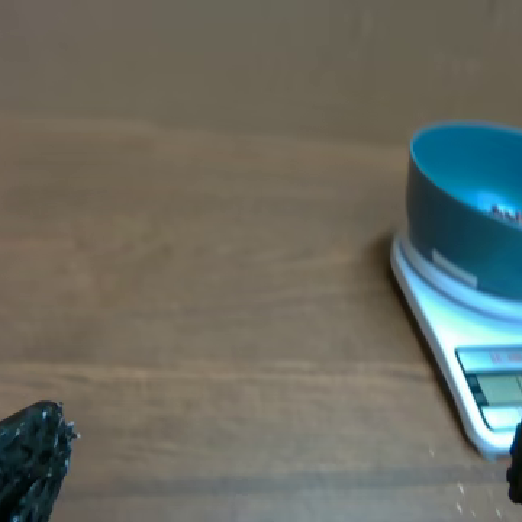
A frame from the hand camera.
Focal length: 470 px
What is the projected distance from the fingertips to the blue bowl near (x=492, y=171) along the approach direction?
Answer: 0.32 meters
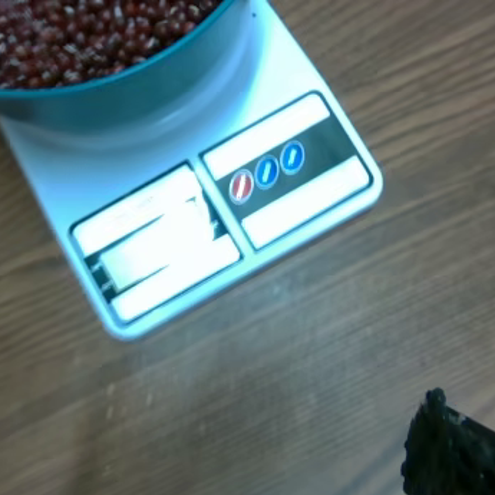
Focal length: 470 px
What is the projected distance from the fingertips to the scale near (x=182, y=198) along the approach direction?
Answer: 0.14 meters
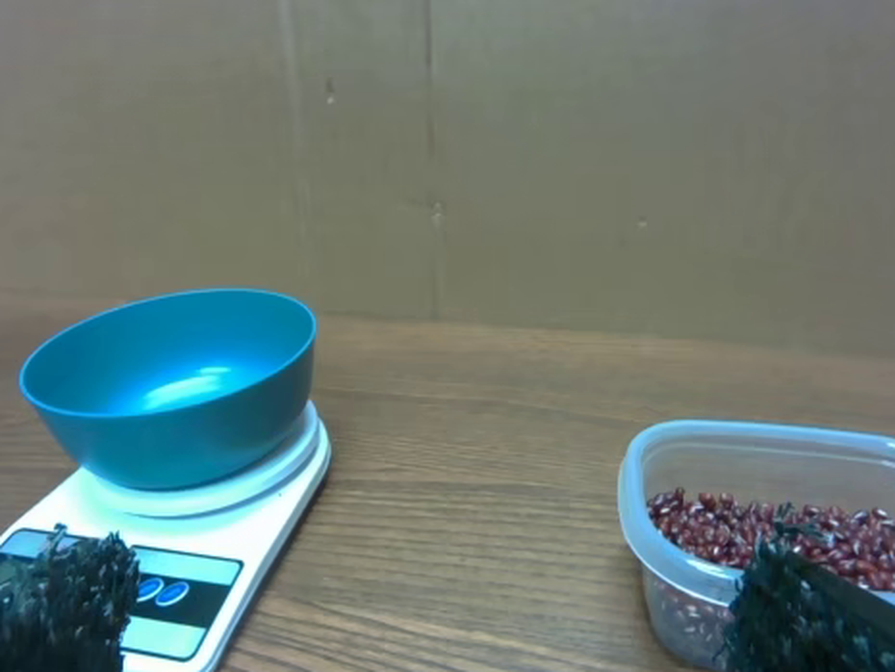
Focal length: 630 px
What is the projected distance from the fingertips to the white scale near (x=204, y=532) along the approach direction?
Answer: 0.19 meters
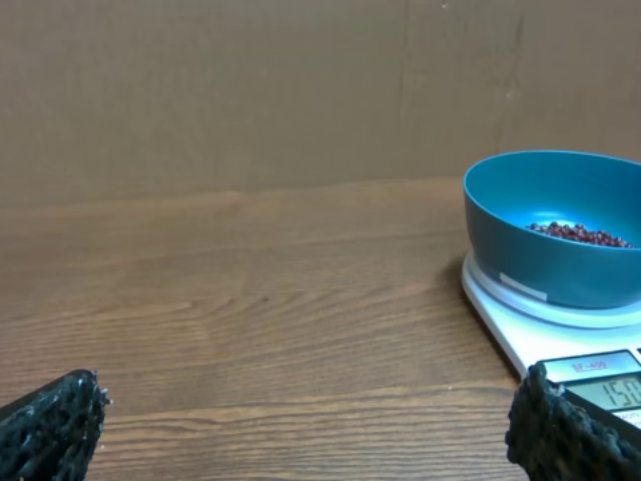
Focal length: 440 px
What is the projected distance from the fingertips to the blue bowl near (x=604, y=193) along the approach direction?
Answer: 0.29 meters
